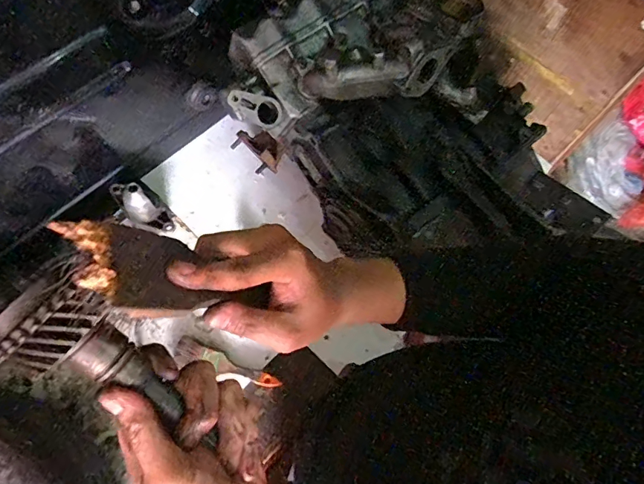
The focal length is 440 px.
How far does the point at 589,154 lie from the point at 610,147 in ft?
0.21

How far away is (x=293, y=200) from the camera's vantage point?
34.46 inches

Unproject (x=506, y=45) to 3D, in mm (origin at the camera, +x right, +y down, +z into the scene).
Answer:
(330, -350, 789)

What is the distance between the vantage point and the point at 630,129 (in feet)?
4.71

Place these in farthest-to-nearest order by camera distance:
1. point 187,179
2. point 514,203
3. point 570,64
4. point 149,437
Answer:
point 187,179 → point 570,64 → point 514,203 → point 149,437

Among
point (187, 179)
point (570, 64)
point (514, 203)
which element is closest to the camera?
point (514, 203)

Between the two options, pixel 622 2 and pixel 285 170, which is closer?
pixel 622 2

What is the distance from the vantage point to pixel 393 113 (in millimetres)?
608

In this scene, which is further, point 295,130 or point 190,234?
point 190,234

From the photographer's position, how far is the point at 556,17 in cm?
70.8

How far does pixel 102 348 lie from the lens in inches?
9.36

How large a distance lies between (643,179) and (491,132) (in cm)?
118.5

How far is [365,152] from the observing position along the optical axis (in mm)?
638

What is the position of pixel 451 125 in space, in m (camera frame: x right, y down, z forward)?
(0.188, -0.168, 0.639)

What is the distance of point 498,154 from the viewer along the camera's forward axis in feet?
2.10

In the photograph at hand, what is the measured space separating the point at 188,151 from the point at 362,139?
0.43 m

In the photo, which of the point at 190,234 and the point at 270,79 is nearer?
the point at 270,79

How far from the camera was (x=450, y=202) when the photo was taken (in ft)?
2.07

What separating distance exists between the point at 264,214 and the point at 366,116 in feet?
1.06

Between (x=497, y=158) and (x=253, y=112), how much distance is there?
35.5 centimetres

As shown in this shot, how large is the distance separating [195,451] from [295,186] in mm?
663

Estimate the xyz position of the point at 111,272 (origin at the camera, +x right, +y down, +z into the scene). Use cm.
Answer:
(-9.6, 1.4, 20.0)

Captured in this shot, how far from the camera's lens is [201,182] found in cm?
87.5
